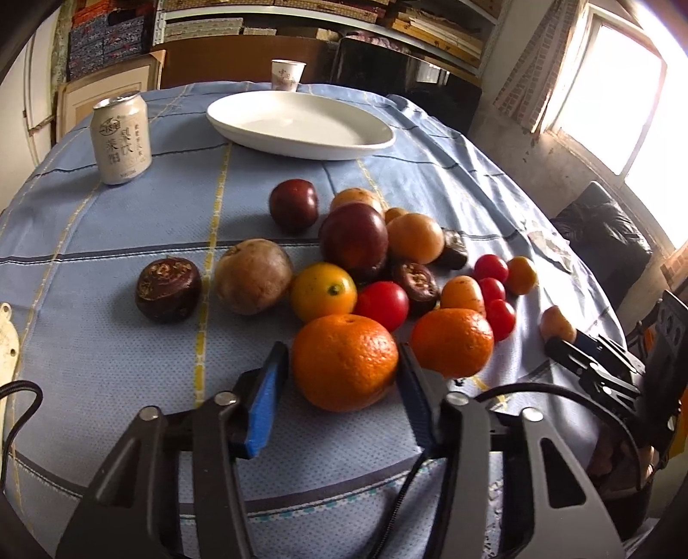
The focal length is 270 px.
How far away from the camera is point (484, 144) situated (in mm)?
1395

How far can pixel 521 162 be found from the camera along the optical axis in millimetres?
1198

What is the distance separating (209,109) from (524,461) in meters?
0.40

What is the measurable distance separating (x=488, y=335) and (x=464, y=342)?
0.059 feet

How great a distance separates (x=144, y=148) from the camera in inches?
7.46

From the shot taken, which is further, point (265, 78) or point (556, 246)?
point (265, 78)

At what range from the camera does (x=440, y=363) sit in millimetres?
122

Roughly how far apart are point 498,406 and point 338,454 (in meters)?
0.10

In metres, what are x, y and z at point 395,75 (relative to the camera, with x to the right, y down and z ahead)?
(0.293, -1.111, 1.064)

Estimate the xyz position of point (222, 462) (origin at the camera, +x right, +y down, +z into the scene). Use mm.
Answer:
(-28, 43, 48)

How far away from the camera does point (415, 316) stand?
0.558 feet

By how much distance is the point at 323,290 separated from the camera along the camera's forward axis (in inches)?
5.12

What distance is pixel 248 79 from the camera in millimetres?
963

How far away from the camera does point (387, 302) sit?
14.5 cm

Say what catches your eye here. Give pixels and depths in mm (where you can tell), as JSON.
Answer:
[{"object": "cream board", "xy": [6, 339]}, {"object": "empty white oval plate", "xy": [300, 125], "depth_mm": 340}, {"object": "paper cup", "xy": [287, 75], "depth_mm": 420}, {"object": "drink can", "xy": [121, 139]}]

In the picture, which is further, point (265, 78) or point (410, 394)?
point (265, 78)

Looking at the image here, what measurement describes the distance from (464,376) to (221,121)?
0.31 m

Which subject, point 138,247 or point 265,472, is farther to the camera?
point 138,247
